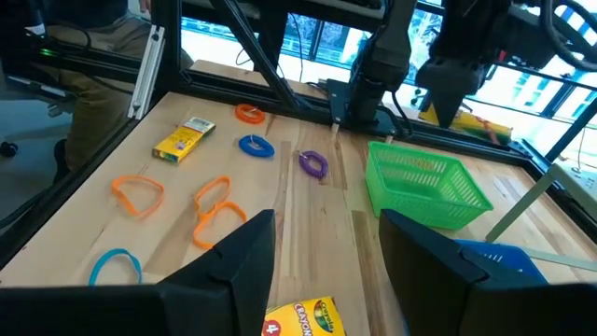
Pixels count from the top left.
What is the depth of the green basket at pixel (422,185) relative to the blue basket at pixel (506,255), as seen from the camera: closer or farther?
farther

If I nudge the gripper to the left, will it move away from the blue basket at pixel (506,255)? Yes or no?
yes

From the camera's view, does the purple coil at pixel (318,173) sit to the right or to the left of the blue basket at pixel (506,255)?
left

